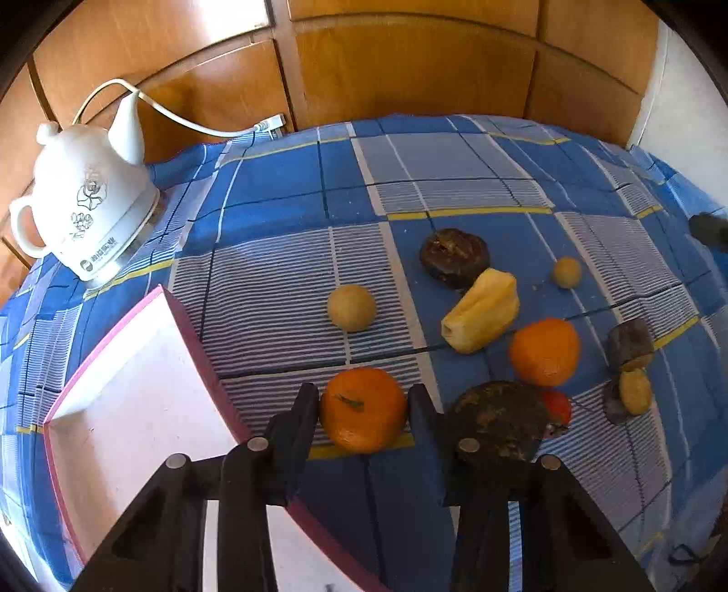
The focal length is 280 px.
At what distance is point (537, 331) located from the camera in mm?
120

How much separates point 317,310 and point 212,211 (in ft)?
0.518

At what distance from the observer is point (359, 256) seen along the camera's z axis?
190 millimetres

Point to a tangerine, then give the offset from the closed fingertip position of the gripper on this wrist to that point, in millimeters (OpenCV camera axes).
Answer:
(362, 408), offset (1, 1, -24)

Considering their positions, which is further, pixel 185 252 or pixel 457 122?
pixel 457 122

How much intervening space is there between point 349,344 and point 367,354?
0.012 m

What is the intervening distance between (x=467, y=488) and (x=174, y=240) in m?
0.281

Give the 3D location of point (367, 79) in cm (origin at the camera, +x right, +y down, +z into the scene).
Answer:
(0.8, -32.5, 28.0)

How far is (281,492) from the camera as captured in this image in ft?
0.211

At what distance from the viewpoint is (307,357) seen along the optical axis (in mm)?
154

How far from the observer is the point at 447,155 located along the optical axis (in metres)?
0.254

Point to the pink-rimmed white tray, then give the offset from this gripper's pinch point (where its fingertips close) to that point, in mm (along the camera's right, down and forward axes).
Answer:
(136, 410), offset (-154, 28, 7)

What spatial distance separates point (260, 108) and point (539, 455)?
1.530 ft

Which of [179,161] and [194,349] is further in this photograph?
[179,161]

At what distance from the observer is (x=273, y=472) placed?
7.0cm

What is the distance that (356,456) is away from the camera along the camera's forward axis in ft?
0.413

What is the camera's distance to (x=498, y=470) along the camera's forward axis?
6.5 centimetres

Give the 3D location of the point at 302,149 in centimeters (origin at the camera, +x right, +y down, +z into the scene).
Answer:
(-6.8, -19.4, 27.6)

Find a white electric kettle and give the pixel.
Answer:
(86, 205)

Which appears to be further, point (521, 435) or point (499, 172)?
point (499, 172)
